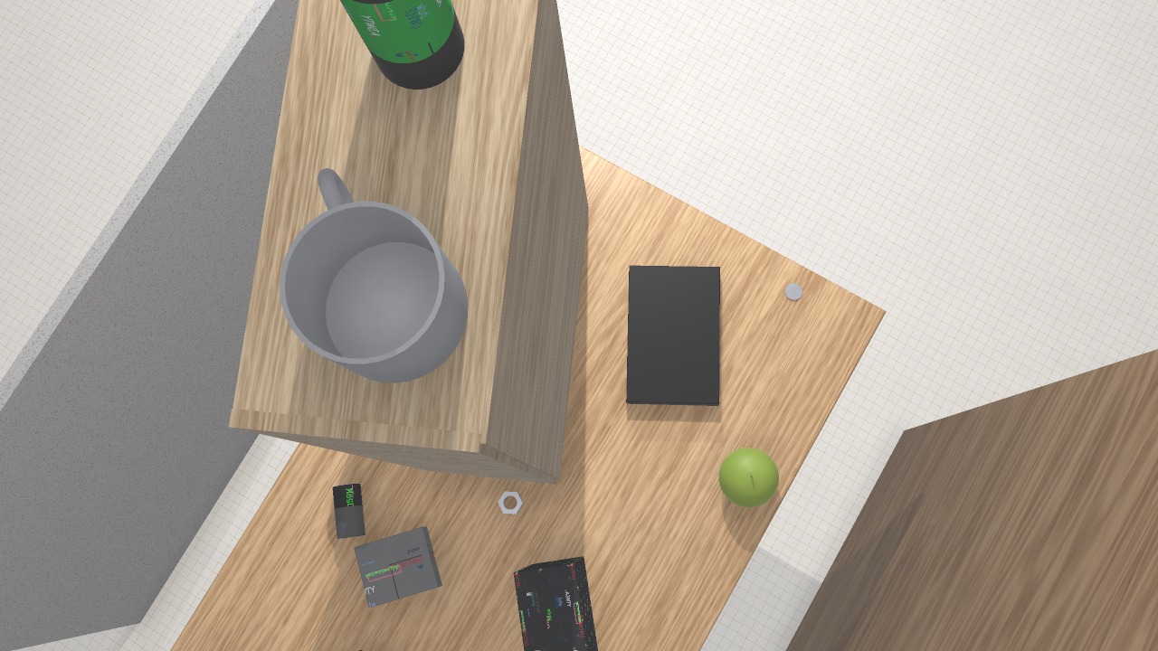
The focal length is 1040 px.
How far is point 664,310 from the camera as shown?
1.26 m

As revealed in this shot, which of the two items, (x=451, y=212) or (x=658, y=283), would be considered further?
(x=658, y=283)

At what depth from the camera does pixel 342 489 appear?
1.23 metres

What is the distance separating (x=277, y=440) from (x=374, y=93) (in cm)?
137.9

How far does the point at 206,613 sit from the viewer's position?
124.2 centimetres

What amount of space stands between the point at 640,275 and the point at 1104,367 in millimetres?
516

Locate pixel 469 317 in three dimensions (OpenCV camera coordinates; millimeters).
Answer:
(-68, -5, 649)

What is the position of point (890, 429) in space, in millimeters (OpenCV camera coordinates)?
(562, 189, 1881)

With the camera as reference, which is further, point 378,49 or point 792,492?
point 792,492

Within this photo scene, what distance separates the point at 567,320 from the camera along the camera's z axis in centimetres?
115.0

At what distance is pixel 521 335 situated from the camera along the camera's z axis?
0.76 meters

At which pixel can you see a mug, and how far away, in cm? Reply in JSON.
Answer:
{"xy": [372, 288], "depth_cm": 65.1}

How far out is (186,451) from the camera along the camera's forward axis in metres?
1.69

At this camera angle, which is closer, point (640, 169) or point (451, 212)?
point (451, 212)

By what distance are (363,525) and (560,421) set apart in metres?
0.27

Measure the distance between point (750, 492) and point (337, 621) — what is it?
50.8 centimetres

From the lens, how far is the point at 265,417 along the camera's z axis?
2.113 feet

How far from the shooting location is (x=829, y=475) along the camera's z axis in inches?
73.73

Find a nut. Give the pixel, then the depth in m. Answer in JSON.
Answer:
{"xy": [504, 498], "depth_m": 1.234}
